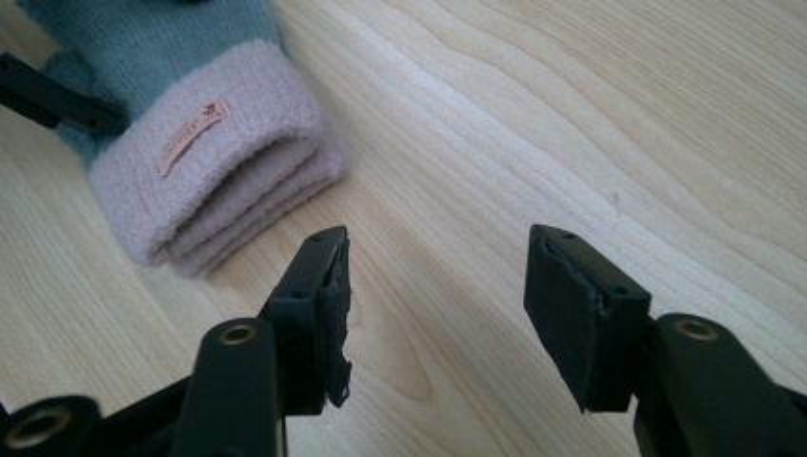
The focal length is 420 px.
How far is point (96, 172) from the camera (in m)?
0.148
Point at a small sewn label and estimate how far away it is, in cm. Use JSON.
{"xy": [214, 111], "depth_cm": 13.9}
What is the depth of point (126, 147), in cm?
14.7
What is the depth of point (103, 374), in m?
0.155
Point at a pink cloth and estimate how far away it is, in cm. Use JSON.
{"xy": [261, 160], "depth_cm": 14.1}
